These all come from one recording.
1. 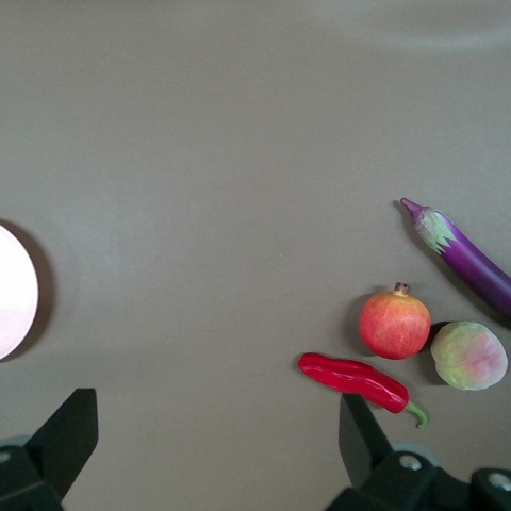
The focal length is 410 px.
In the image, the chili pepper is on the right.
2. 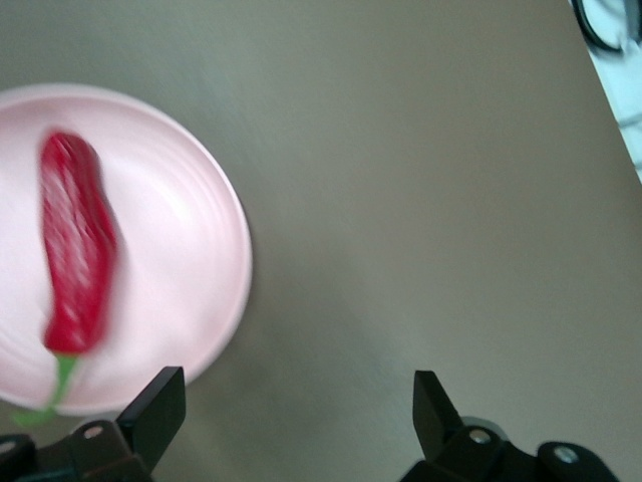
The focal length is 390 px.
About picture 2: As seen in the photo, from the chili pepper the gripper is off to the right.
